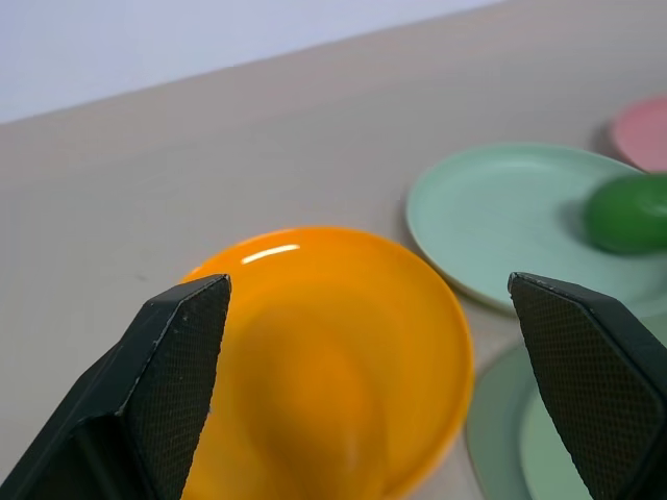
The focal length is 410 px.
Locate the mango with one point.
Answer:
(312, 418)

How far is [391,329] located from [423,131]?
25.0cm

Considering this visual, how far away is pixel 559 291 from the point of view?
8.2 cm

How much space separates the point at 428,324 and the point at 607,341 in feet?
0.607

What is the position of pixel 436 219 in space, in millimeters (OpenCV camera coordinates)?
(79, -25, 315)

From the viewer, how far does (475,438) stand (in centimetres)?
21.0

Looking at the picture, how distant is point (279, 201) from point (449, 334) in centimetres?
19.8

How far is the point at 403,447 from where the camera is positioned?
203 millimetres

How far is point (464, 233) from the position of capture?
1.011 feet

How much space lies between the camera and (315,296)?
11.10 inches

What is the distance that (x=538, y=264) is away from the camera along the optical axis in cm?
28.2

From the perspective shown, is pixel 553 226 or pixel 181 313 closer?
pixel 181 313

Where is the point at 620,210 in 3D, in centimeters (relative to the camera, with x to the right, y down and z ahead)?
(18.6, -2.7, 26.2)

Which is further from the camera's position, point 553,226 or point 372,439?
point 553,226

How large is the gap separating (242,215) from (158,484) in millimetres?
309

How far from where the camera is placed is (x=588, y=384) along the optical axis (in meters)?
0.072

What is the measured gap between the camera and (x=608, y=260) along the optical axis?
0.276 m

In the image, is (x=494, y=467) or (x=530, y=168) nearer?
(x=494, y=467)
